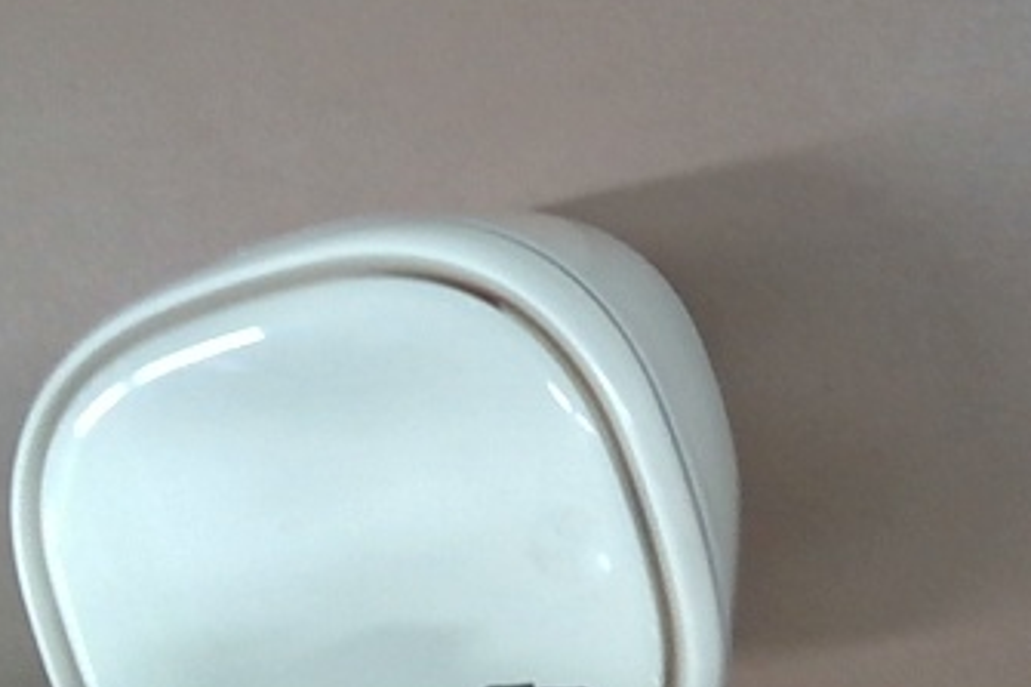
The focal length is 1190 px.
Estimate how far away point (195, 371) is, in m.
0.211
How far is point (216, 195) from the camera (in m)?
0.353
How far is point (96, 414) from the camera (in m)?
0.213
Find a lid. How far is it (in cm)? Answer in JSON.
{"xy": [324, 497], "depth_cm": 21.2}
